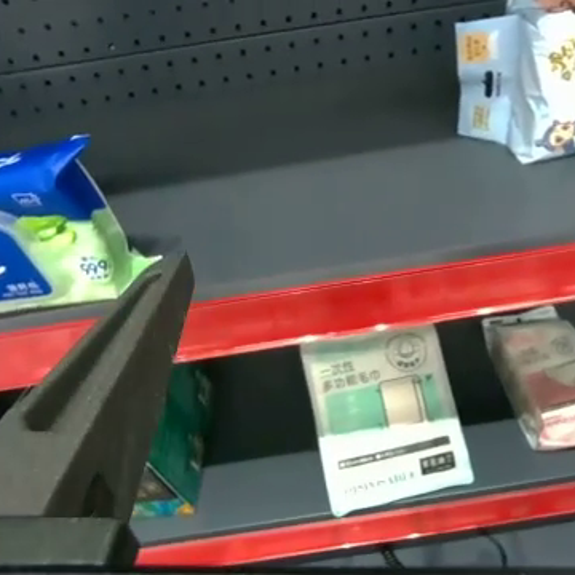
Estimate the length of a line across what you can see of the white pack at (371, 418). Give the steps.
True size ~ 16.2 cm
Edges: (319, 430), (453, 401)
Size in the image = sqrt((453 - 319)**2 + (430 - 401)**2) = 137 px
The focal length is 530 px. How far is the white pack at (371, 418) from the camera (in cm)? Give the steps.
Distance = focal length * true size / size in the image = 530 * 16.2 / 137 = 62.7 cm
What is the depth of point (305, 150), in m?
0.447
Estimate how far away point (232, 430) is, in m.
0.696
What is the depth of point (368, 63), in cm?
53.5
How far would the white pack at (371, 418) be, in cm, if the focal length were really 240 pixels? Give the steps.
Distance = focal length * true size / size in the image = 240 * 16.2 / 137 = 28.4 cm
